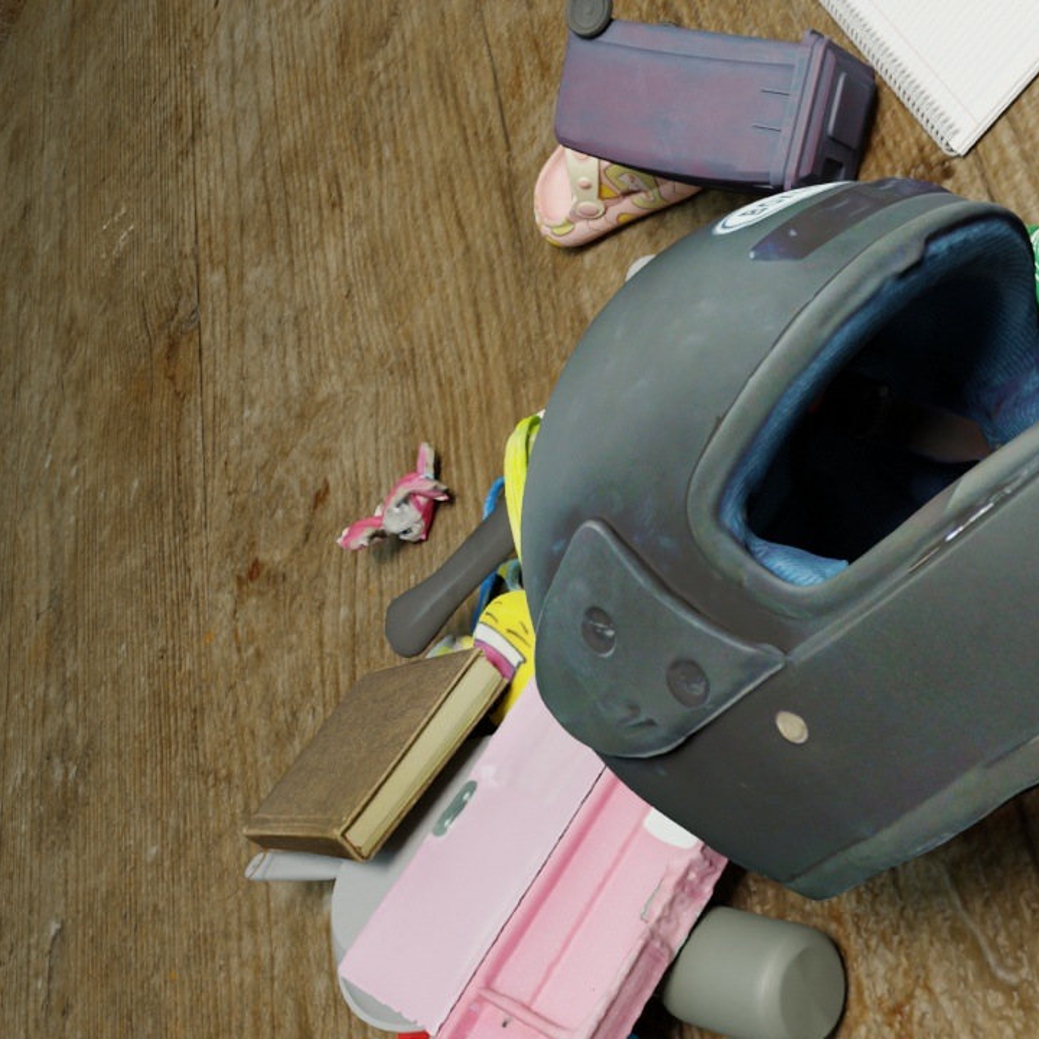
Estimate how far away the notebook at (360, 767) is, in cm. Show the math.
Opposite edges: (463, 649), (300, 855)
Real span ≈ 17.1 cm
Apparent span = √((463 − 300)² + (855 − 649)²) = 263 px
Focal length ≈ 1320 px
Distance from the camera = focal length × real span ÷ apparent span = 1320 × 17.1 ÷ 263 = 85.8 cm
